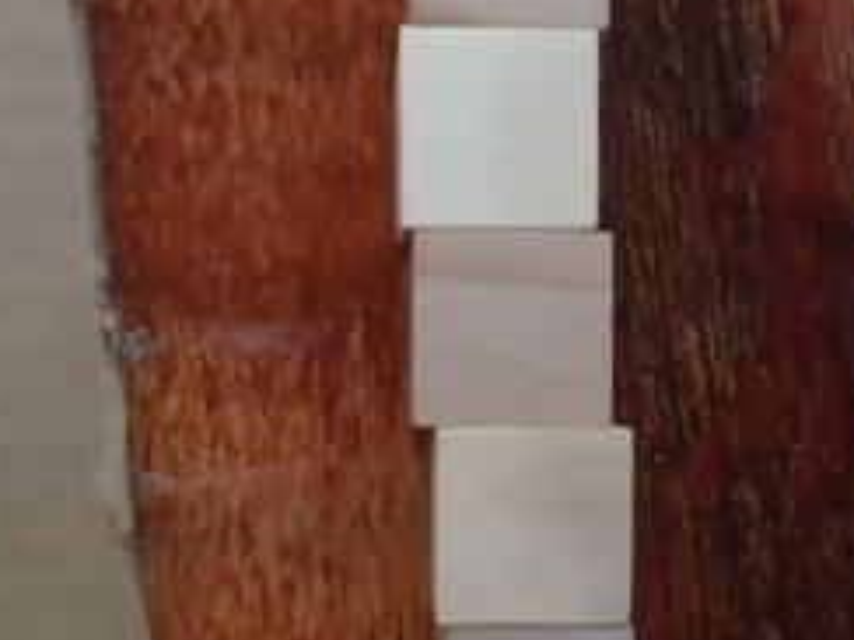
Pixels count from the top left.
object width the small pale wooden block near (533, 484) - 29 mm
